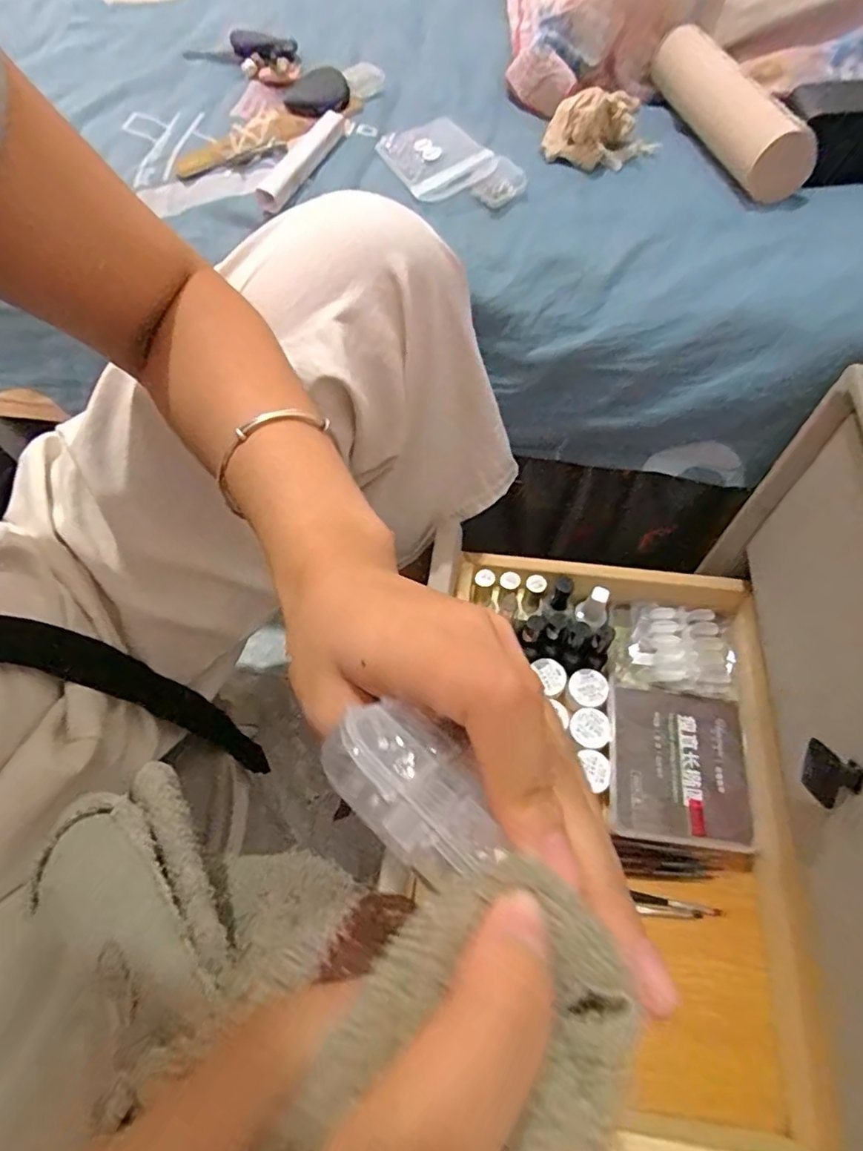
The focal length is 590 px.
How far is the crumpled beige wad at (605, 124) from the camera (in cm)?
46.5
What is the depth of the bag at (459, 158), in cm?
46.3
